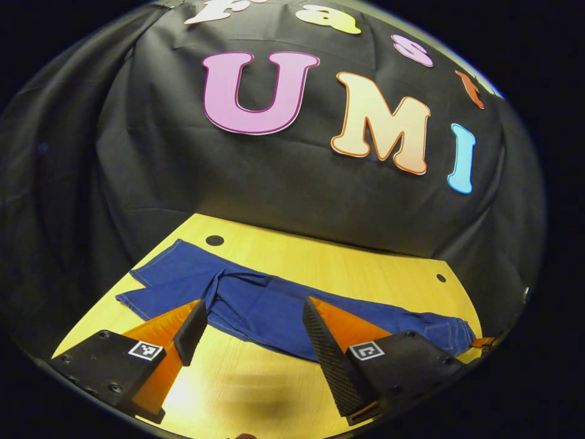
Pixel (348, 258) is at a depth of 60.4 cm.
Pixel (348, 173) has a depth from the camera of 50.8 cm.
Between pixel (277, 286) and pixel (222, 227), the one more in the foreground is pixel (277, 286).
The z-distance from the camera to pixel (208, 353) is 23.7 cm.
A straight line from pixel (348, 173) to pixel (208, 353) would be 56.8 cm long.
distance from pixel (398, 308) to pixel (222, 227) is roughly 60.4 cm
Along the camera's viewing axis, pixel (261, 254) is 53.5 cm out.
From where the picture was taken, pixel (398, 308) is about 41.4 cm away.
